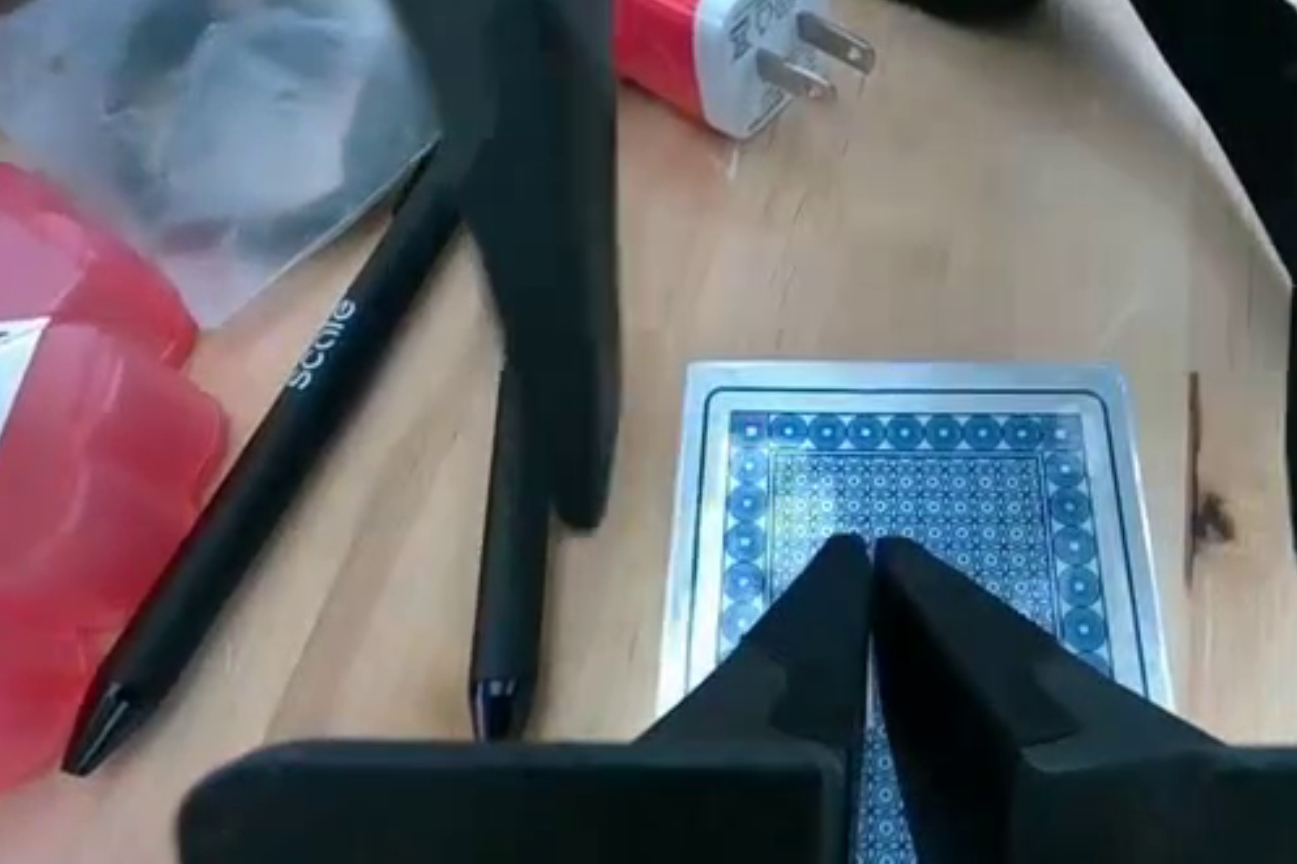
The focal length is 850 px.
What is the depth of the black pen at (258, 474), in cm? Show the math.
True span ≈ 1.0 cm
Endpoints: (237, 461), (295, 497)
Span in pixels = √((295 − 237)² + (497 − 461)²) = 68 px
Distance from the camera = focal length × true span ÷ span in pixels = 850 × 1.0 ÷ 68 = 12.5 cm
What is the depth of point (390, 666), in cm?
12.2
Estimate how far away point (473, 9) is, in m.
0.073
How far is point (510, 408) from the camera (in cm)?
13.8
